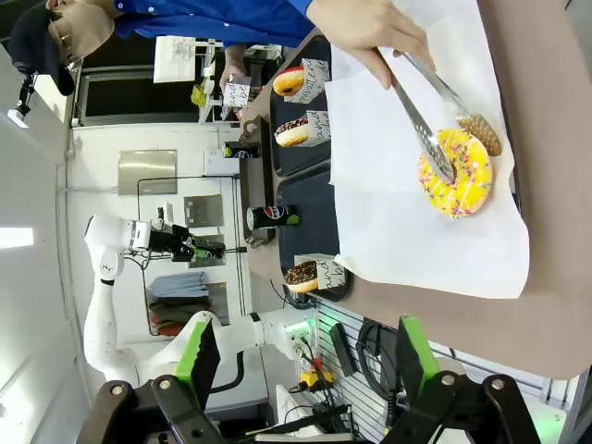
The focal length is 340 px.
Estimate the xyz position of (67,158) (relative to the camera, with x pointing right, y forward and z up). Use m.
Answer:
(-2.243, 2.827, 0.742)

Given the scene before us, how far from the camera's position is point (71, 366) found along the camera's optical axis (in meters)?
2.571

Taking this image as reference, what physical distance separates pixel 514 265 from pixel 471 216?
0.234 ft

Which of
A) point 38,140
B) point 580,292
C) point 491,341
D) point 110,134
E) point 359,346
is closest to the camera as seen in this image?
point 580,292

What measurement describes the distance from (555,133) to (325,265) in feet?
1.377

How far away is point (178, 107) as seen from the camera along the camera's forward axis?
10.812 ft

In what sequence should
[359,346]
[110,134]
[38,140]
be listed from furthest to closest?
[110,134] > [38,140] > [359,346]

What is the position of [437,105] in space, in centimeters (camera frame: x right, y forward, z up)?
(16.4, 33.6, 14.2)

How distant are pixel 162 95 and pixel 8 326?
8.830ft

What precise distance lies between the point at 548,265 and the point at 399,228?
20.4cm

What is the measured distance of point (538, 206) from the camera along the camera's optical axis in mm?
253

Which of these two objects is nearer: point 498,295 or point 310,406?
point 498,295

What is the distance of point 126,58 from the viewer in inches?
121.64

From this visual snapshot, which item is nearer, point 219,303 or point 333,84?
point 333,84

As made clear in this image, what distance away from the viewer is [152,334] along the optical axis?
3036 mm

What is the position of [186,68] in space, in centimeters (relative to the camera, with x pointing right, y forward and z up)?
(-73.0, 209.3, 114.1)

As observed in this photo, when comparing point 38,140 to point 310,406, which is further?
point 38,140

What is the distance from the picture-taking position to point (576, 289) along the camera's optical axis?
21.6 cm

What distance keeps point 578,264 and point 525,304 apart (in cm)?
7.2

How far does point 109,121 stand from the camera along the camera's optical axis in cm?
308.0

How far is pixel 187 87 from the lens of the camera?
10.889 feet

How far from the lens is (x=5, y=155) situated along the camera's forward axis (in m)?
1.759

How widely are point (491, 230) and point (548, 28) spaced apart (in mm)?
211
